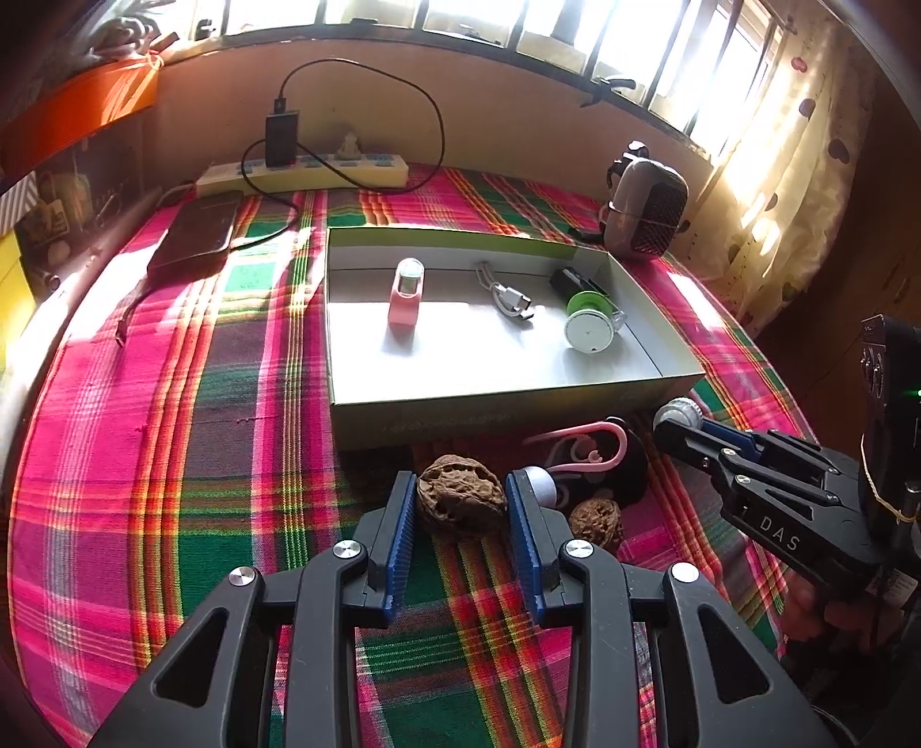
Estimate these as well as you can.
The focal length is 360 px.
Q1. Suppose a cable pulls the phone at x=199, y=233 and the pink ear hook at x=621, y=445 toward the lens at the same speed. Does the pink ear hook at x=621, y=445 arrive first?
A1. yes

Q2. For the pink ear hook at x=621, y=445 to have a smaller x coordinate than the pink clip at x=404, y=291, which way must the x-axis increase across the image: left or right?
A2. left

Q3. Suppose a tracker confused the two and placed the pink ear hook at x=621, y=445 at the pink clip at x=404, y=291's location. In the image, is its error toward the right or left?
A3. left

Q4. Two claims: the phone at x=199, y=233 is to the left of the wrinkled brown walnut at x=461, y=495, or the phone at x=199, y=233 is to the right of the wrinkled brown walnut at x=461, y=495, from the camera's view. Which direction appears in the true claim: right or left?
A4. left

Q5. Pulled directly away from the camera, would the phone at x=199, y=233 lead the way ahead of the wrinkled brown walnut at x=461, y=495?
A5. yes

